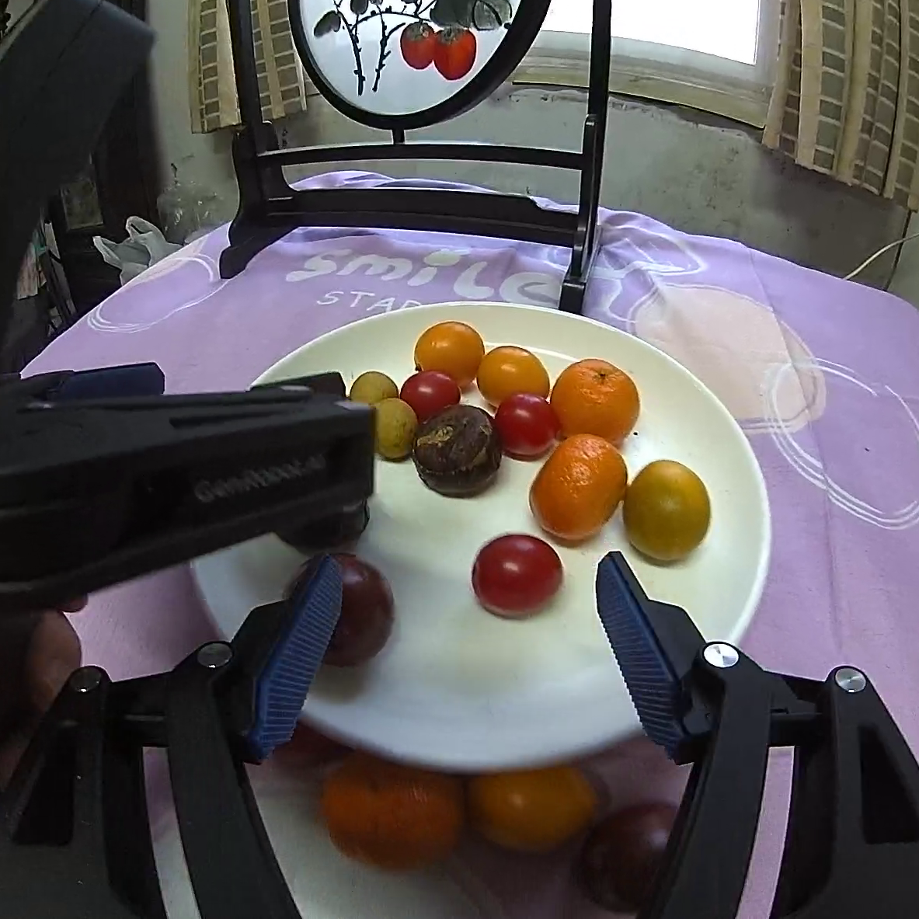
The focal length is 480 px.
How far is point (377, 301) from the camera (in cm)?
34.4
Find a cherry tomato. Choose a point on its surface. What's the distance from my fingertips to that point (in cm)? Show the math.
Where the fingertips would meet: pixel (474, 570), depth ≈ 12.9 cm
Cherry tomato: pixel (516, 576), depth ≈ 16.1 cm
Forward = object depth − fingertip depth = 16.1 − 12.9 = 3.2 cm
Right of the fingertips ≈ 1.5 cm
Down from the fingertips ≈ 1.1 cm
Distance = √(forward² + right² + down²) = √(3.2² + 1.5² + 1.1²) = 3.7 cm
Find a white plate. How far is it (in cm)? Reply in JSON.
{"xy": [717, 407], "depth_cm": 22.2}
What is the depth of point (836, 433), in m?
0.239
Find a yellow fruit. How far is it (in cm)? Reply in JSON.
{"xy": [530, 807], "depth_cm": 10.7}
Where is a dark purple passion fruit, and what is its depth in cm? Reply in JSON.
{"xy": [356, 609], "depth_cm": 14.1}
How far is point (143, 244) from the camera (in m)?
0.884
